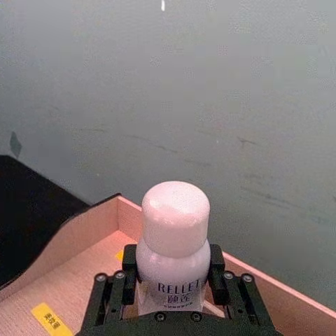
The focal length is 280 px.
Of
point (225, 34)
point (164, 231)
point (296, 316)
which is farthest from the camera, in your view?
point (225, 34)

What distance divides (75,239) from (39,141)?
39.4 centimetres

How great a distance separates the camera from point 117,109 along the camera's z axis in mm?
439

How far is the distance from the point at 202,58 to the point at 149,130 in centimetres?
13.3

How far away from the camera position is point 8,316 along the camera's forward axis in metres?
0.252

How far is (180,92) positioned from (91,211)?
0.187 m

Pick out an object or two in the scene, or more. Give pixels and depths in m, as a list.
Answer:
- bottle [174,238]: 0.127 m

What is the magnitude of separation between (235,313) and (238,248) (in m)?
0.279

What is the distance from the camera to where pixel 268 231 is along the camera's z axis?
1.140 ft

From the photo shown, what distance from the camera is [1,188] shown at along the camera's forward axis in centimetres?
60.4

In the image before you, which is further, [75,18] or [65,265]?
[75,18]

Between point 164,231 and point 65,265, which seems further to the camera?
point 65,265

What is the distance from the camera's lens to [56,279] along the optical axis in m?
0.294

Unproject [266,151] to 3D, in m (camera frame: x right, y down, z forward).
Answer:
(0.112, -0.019, 0.314)

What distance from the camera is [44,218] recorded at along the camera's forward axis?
0.525m

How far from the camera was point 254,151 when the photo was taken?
32.4 cm

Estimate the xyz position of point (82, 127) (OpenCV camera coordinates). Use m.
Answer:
(-0.160, -0.076, 0.511)

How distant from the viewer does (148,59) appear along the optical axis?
37.1 cm
